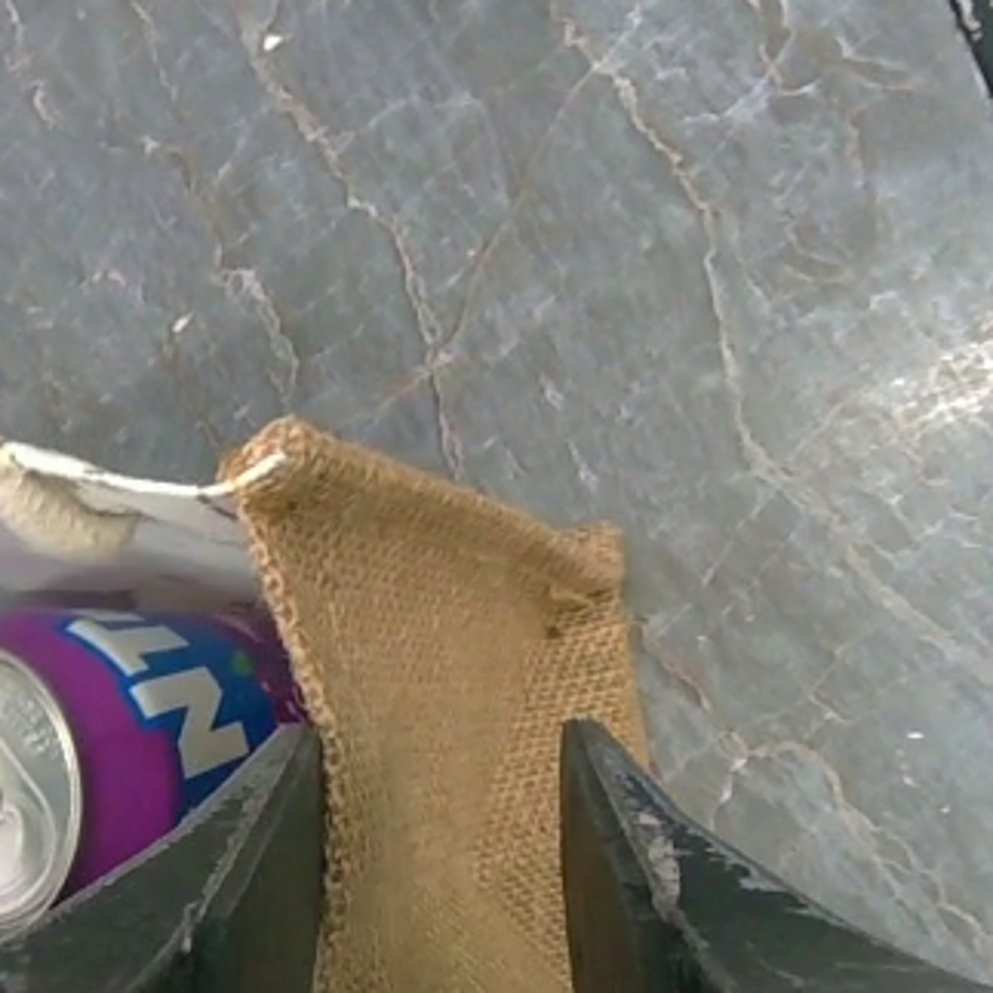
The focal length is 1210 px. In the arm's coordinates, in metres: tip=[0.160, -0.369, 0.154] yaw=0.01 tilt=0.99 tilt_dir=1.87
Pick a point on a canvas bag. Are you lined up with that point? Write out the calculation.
Canvas bag: at (450, 622)
Where the gripper would land, going straight down: (689, 699)
Gap right in the image ≈ -0.021 m
Gap up in the image ≈ 0.016 m
Image right, in the arm's axes = (cos(yaw), sin(yaw)) = (cos(0.01), sin(0.01)) = (1.000, 0.010)
Image up, in the arm's axes = (-sin(yaw), cos(yaw)) = (-0.010, 1.000)
Move = gap right × image right + gap up × image up = -0.021 × (1.000, 0.010) + 0.016 × (-0.010, 1.000) = (-0.021, 0.016) m
Target = tip + move = (0.160, -0.369) + (-0.021, 0.016) = (0.139, -0.353) m
Length of the move = √((-0.021)² + 0.016²) = 0.026 m
Lined up (within 0.02 m)? 0.026 ≥ 0.02, so no
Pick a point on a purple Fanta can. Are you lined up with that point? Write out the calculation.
Purple Fanta can: at (26, 751)
Where the gripper would land, going straight down: (689, 699)
Gap right in the image ≈ -0.088 m
Gap up in the image ≈ -0.005 m
Image right, in the arm's axes = (cos(yaw), sin(yaw)) = (cos(0.01), sin(0.01)) = (1.000, 0.010)
Image up, in the arm's axes = (-sin(yaw), cos(yaw)) = (-0.010, 1.000)
Move = gap right × image right + gap up × image up = -0.088 × (1.000, 0.010) + (-0.005) × (-0.010, 1.000) = (-0.088, -0.006) m
Target = tip + move = (0.160, -0.369) + (-0.088, -0.006) = (0.072, -0.375) m
Length of the move = √((-0.088)² + (-0.006)²) = 0.088 m
Lined up (within 0.02 m)? 0.088 ≥ 0.02, so no
